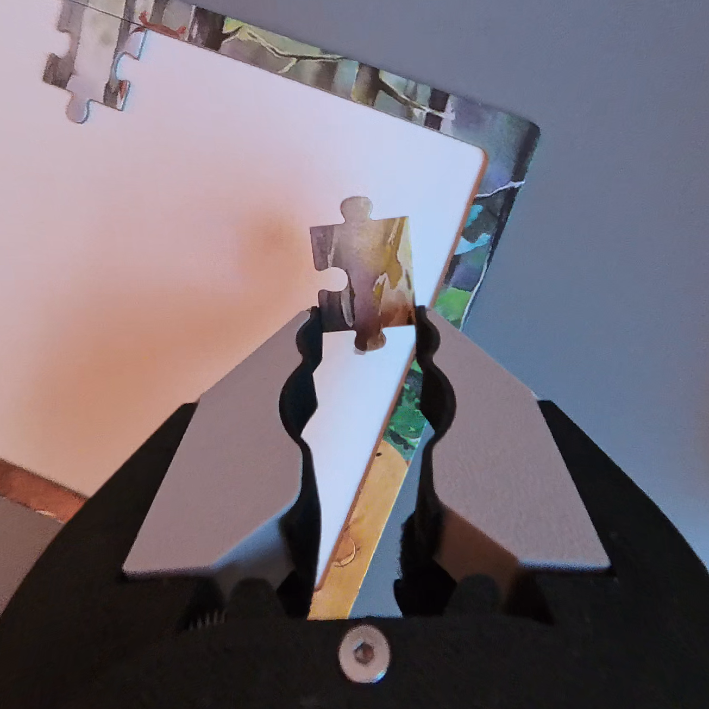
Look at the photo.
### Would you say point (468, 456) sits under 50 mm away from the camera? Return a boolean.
False

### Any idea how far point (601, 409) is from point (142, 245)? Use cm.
18.9 cm

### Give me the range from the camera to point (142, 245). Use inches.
7.0 in

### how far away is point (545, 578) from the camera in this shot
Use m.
0.061 m

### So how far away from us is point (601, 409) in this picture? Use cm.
16.0 cm

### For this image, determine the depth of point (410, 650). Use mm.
51 mm

